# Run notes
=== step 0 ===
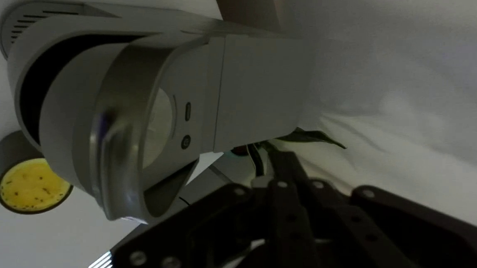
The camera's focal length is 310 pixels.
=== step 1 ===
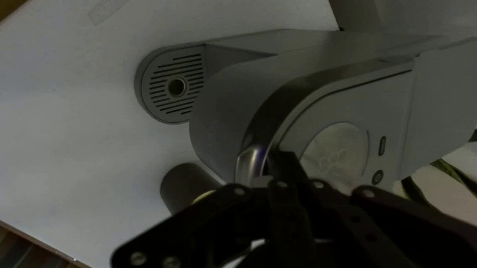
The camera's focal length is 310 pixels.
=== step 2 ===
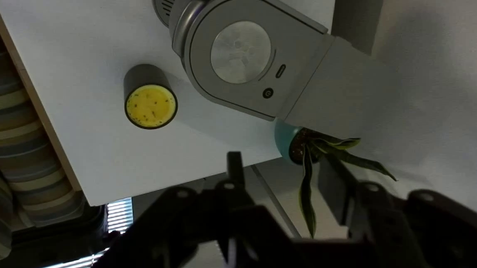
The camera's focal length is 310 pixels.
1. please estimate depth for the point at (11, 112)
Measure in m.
0.605 m
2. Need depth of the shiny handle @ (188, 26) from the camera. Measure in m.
0.275 m
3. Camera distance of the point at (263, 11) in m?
0.285 m
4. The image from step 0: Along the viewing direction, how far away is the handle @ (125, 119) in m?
0.161 m
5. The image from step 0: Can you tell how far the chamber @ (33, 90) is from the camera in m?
0.198 m
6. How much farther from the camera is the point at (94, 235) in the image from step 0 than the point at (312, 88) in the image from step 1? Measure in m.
0.440 m
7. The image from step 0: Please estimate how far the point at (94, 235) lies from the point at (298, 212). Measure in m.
0.637 m
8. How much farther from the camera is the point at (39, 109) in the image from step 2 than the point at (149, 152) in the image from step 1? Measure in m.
0.122 m
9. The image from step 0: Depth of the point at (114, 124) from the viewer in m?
0.161 m
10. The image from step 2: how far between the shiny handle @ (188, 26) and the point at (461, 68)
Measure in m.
0.651 m
